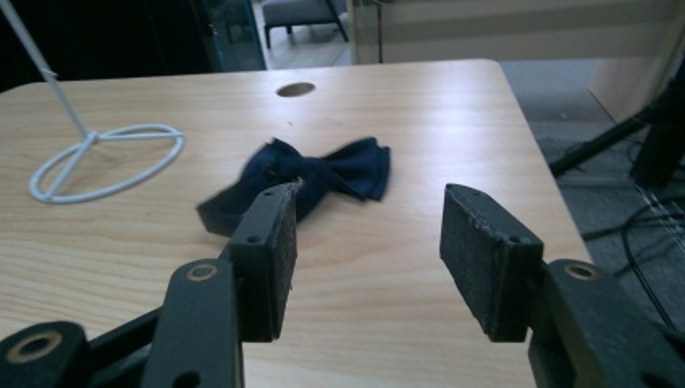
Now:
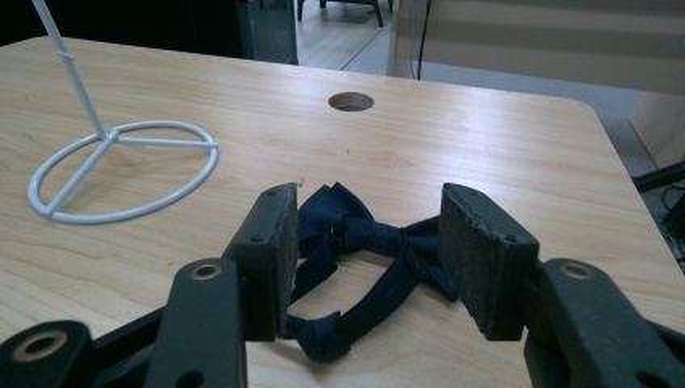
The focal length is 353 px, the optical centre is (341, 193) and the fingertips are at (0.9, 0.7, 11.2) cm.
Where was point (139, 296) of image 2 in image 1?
[126, 237]
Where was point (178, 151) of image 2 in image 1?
[150, 144]
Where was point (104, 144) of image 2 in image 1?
[87, 142]
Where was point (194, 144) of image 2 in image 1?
[162, 135]
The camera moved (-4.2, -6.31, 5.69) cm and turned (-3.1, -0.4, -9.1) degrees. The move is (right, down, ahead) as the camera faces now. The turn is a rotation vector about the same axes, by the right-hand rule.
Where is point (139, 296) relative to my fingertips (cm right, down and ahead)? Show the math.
Same point in image 1: (126, 237)
Lens distortion: small
Without the rotation = (126, 237) rotated by (3.1, 0.4, 9.1) degrees = (127, 184)
Disparity in y = 184 - 296 = -112 px
Pixels from centre = 184 - 193 = -9 px
Depth = (focal length * move down - pixels from centre * move ahead) / disparity = (353 * (-6.31) - (-9) * 5.69) / (-112) = (-2227.43 - (-51.21)) / (-112) = -2176.22 / (-112) = 19.4 cm
Right of the camera ≈ -11.2 cm
Down from the camera ≈ 5.8 cm
Offset = (right, down, depth) - fingertips = (-11.2, 5.8, 19.4) - (0.9, 0.7, 11.2) = (-12.1, 5.1, 8.2) cm
If I closed now, would that point be between the fingertips? no
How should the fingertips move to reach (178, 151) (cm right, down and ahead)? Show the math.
Same point in image 1: (150, 144)
Lens distortion: small
Without the rotation = (150, 144) rotated by (3.1, 0.4, 9.1) degrees = (163, 95)
Disparity in y = 95 - 151 = -56 px
Pixels from centre = 95 - 193 = -98 px
Depth = (focal length * move down - pixels from centre * move ahead) / disparity = (353 * (-6.31) - (-98) * 5.69) / (-56) = (-2227.43 - (-557.62)) / (-56) = -1669.81 / (-56) = 29.8 cm
Right of the camera = (x - centre x) * depth / focal length = (178 - 341) * 29.8 / 353 = -13.8 cm
Down from the camera = (y - centre y) * depth / focal length = (151 - 193) * 29.8 / 353 = -3.5 cm
Offset = (right, down, depth) - fingertips = (-13.8, -3.5, 29.8) - (0.9, 0.7, 11.2) = (-14.7, -4.2, 18.6) cm
If I closed now, would that point be between the fingertips? no
